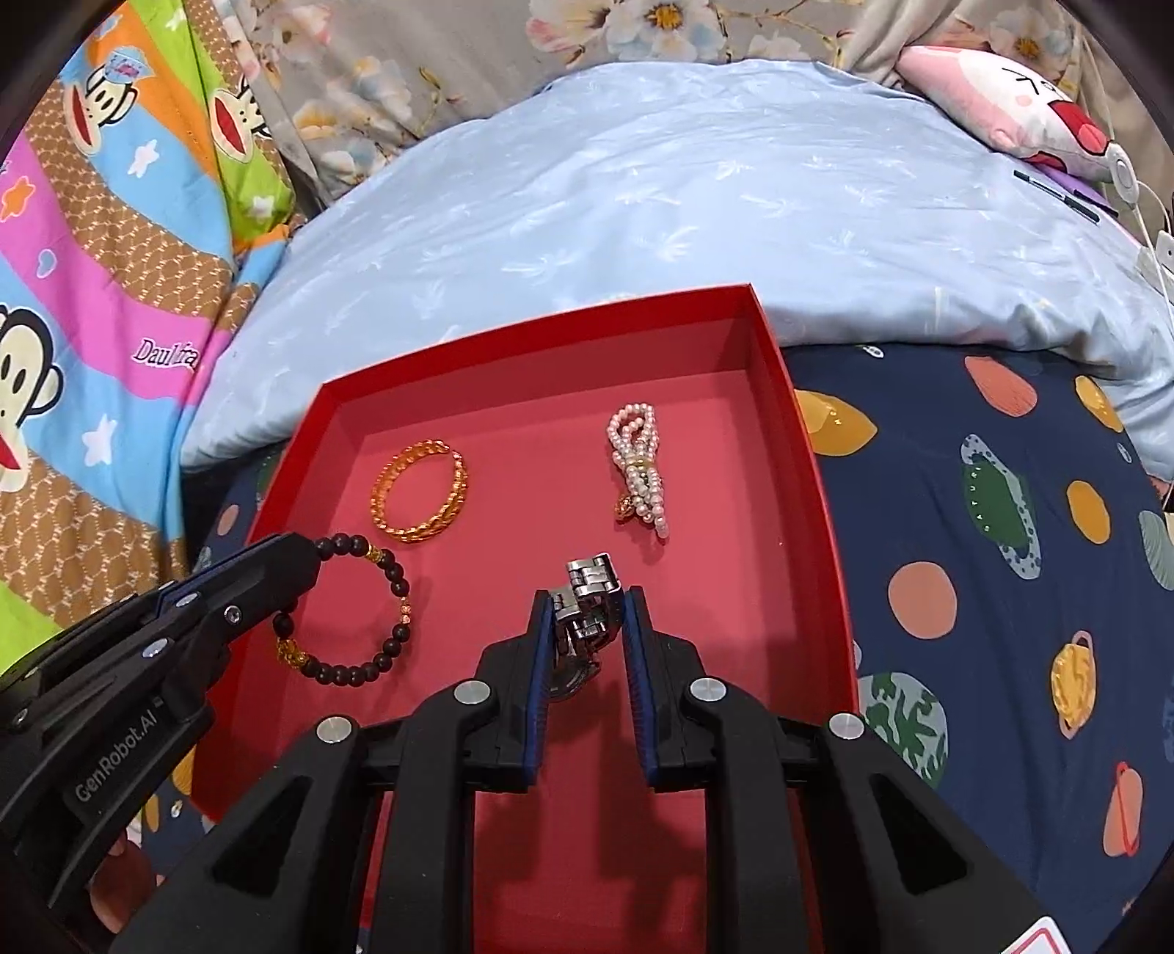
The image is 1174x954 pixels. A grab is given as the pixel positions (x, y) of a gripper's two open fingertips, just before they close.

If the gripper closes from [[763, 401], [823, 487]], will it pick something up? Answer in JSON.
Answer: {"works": false, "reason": "too_narrow"}

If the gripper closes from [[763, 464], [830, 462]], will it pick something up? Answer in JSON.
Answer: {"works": true}

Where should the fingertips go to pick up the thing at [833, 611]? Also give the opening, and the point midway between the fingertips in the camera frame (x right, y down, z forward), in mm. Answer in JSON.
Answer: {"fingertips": [[532, 376], [591, 300]], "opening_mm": 56, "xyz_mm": [-12, -74, 201]}

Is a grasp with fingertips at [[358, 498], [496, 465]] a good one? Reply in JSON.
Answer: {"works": true}

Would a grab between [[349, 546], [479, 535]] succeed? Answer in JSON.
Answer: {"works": false, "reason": "slips"}

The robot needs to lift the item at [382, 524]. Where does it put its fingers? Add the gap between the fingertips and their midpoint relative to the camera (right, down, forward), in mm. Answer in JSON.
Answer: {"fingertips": [[373, 477], [475, 503]], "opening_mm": 78, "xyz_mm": [-87, -3, 221]}

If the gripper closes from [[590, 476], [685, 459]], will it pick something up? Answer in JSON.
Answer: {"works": true}

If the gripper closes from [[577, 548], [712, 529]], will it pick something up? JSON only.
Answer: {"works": false, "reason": "slips"}

